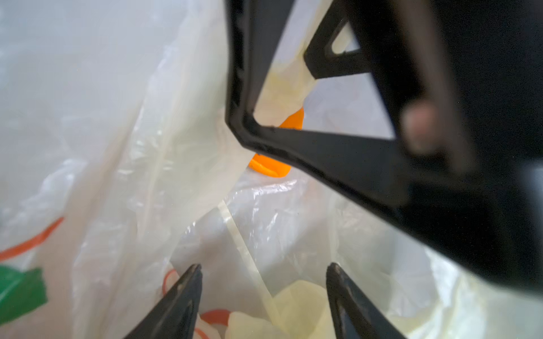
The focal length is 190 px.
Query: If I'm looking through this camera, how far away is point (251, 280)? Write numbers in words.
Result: Eighteen centimetres
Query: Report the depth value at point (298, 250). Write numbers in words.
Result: Nineteen centimetres
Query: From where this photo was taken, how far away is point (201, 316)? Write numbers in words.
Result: Sixteen centimetres
